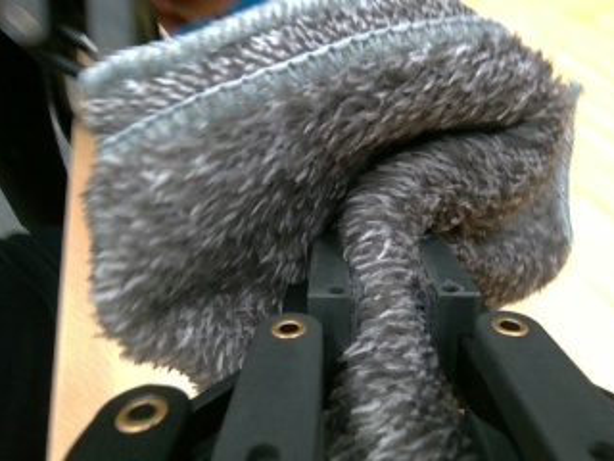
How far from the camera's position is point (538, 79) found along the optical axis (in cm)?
8.6

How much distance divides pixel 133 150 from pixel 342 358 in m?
0.054

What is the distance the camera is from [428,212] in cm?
8.8

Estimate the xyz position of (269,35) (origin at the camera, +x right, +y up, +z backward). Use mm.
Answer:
(-7, 38, -83)

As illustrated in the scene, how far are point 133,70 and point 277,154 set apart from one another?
0.032m

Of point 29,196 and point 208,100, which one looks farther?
point 29,196

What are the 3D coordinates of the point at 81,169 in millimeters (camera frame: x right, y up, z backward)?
(-128, 34, -248)

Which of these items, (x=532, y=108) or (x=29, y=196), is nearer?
(x=532, y=108)

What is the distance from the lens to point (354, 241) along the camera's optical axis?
0.086 metres

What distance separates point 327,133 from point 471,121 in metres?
0.033

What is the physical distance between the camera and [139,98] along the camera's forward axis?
0.081 meters

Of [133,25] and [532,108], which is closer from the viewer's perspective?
[532,108]

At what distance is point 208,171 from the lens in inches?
3.10

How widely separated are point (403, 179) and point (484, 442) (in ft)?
0.166

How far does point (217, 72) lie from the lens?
81 mm

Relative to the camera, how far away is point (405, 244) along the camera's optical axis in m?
0.084

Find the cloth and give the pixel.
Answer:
[386,317]

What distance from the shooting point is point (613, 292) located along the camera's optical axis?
0.562ft
